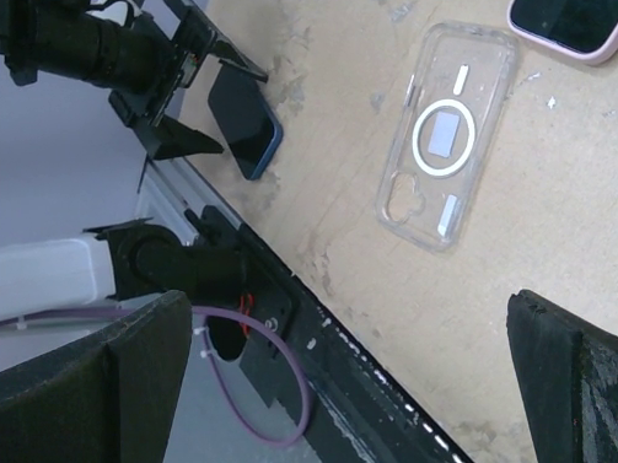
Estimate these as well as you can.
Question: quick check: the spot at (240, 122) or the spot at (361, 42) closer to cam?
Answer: spot at (361, 42)

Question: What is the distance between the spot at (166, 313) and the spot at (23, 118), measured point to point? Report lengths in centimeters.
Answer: 64.1

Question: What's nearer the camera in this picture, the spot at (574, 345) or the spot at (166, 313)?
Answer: spot at (574, 345)

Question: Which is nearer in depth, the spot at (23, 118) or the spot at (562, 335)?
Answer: spot at (562, 335)

